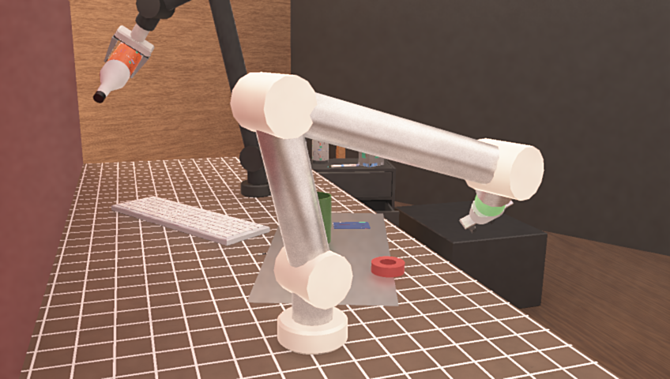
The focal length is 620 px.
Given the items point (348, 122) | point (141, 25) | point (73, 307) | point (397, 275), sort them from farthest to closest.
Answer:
point (141, 25) > point (397, 275) > point (73, 307) > point (348, 122)

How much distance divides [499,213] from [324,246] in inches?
12.65

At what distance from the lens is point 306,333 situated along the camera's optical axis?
85.2 centimetres

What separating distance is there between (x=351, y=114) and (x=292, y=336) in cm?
31.8

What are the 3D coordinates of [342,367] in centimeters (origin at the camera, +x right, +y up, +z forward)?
(1.0, -23.9, 82.8)

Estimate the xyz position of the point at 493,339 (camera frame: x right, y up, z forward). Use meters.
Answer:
(0.234, -0.222, 0.911)

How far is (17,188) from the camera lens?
871 millimetres

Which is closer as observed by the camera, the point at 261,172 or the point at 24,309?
the point at 24,309

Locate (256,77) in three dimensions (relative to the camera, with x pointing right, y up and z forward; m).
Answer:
(-0.099, 0.141, 0.779)

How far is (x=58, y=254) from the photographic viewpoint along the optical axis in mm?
1247

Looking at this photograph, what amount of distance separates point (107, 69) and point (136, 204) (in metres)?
0.438

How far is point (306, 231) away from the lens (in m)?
0.827

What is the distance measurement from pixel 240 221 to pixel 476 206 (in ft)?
2.036

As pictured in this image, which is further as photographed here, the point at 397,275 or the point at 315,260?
the point at 397,275

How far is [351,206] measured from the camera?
164.3cm

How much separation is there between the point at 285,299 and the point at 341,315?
6.57 inches

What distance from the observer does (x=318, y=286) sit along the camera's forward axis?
2.754 ft

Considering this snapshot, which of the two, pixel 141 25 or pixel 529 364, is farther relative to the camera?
pixel 141 25

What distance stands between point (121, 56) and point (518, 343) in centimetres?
141.0

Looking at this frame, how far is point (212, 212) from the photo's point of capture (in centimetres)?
150.4

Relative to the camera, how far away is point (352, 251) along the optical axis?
128.8cm

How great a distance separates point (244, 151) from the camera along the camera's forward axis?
1703 mm

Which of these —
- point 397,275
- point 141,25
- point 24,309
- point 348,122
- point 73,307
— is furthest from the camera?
point 141,25
